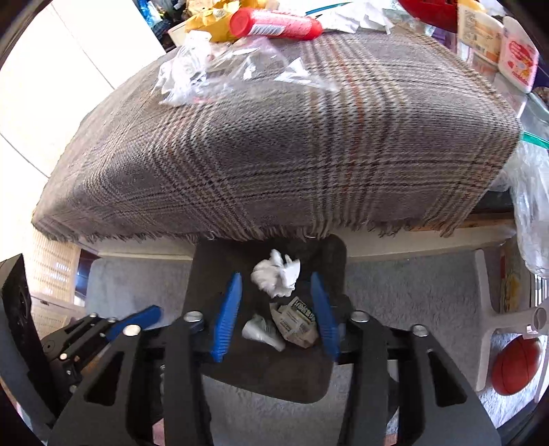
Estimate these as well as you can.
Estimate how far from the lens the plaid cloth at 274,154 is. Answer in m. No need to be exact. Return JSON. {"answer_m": 0.13}
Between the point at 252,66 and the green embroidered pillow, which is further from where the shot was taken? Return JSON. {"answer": null}
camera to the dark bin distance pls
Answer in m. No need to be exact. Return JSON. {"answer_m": 0.25}
